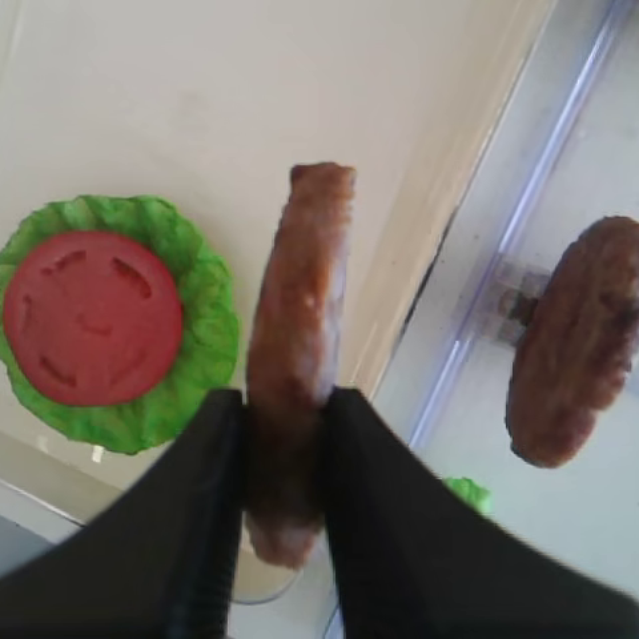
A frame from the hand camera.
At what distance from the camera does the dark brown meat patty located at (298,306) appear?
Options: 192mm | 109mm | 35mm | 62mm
109mm
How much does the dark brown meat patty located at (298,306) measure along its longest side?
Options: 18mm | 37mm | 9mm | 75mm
75mm
